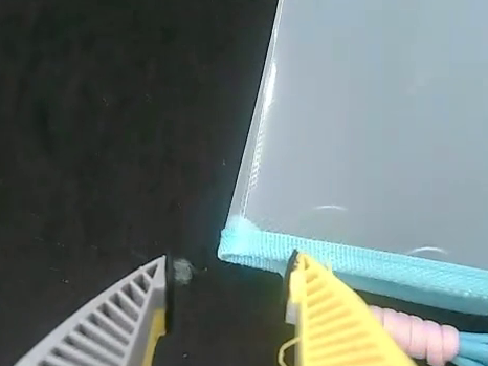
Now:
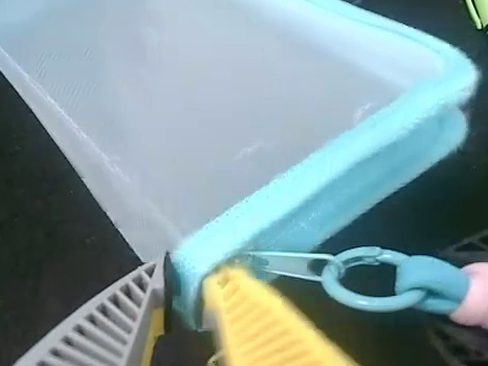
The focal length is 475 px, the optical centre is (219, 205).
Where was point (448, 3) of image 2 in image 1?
out of view
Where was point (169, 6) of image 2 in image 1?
out of view
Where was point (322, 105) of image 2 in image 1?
out of view
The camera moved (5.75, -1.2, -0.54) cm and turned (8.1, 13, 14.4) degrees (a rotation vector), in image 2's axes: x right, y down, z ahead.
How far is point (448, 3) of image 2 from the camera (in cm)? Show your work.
In image 1: out of view, so can't triangulate
Depth ≈ 28.2 cm
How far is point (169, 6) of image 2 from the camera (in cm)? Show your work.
In image 1: out of view, so can't triangulate
Depth ≈ 25.3 cm
